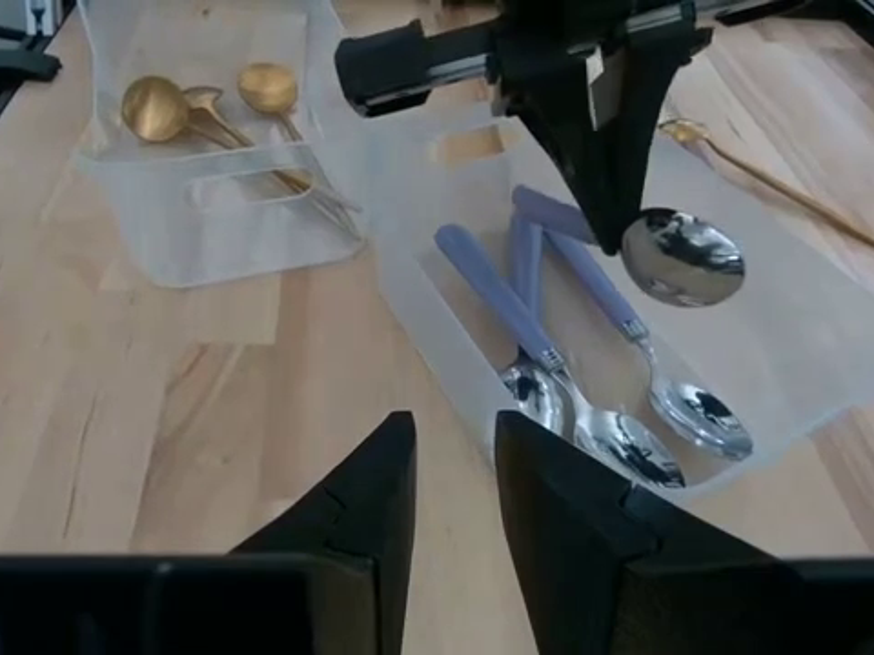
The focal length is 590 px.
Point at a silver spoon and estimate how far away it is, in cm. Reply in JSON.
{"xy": [612, 433], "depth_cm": 25.4}
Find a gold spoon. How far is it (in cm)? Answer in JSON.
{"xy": [685, 130], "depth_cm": 44.9}
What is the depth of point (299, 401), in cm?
27.3
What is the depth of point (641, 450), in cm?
25.2
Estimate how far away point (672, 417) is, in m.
0.27
